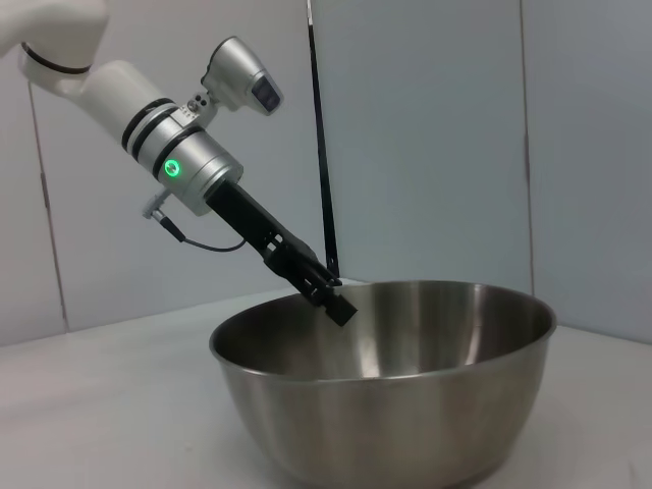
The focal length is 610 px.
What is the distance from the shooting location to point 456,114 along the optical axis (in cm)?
73.6

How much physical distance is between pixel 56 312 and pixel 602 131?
695mm

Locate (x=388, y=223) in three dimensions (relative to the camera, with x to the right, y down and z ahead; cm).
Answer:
(8.1, -3.3, 89.4)

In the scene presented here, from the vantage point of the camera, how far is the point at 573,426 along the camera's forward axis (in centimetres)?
43.7

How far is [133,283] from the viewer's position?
87.4 centimetres

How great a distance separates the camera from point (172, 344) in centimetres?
73.2

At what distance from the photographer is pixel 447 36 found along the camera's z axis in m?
0.725

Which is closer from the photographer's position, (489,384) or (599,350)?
(489,384)

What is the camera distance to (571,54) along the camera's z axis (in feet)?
1.943

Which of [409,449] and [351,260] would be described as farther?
[351,260]

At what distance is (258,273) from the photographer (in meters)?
0.971

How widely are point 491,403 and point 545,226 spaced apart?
37.3 centimetres

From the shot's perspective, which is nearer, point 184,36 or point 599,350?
point 599,350

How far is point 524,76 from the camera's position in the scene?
644mm

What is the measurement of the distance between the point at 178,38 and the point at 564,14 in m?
0.512

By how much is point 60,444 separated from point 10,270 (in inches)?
15.43

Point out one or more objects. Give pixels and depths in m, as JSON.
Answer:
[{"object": "bowl", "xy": [408, 409], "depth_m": 0.311}]

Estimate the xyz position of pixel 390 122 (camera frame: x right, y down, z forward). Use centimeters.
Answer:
(7.9, -16.9, 84.6)
